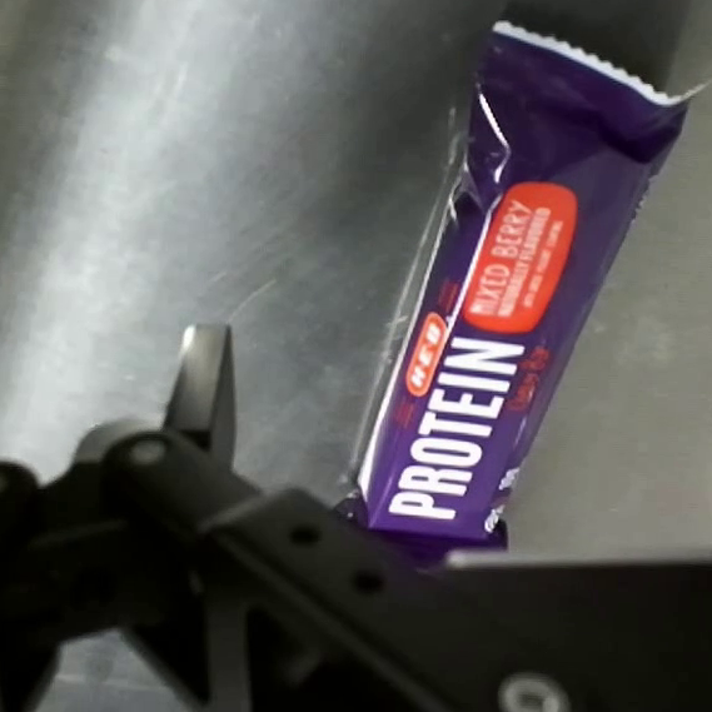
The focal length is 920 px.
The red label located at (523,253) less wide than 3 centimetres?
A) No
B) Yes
B
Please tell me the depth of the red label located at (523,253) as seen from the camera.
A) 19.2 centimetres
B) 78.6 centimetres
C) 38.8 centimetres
A
